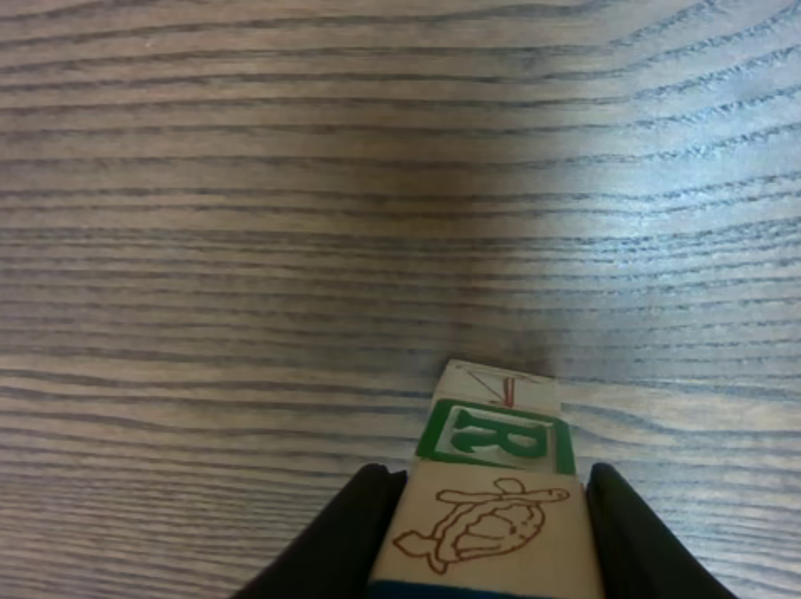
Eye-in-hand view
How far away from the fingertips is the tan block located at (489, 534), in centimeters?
1.9 cm
